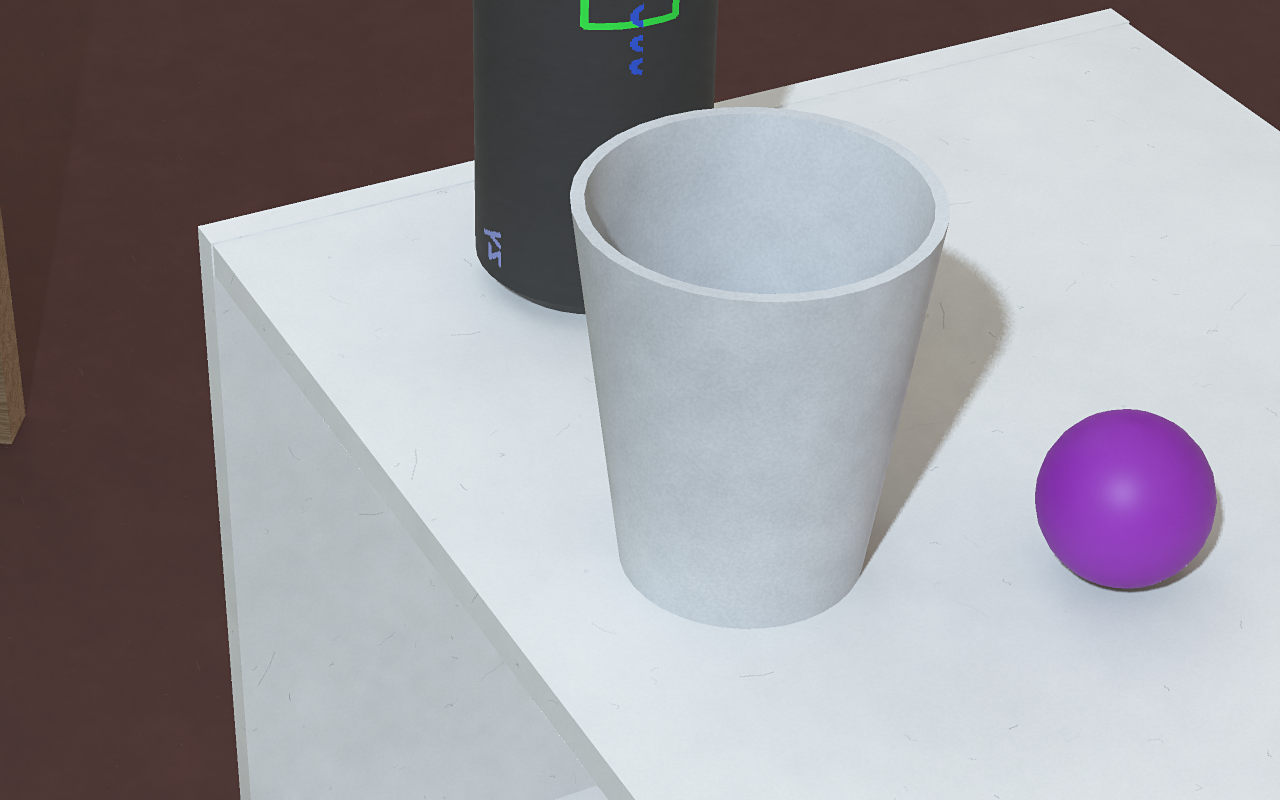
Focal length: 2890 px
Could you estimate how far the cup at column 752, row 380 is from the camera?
about 58.5 cm
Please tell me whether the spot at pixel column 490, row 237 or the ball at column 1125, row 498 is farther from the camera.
the spot at pixel column 490, row 237
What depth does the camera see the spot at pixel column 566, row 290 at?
about 72.5 cm
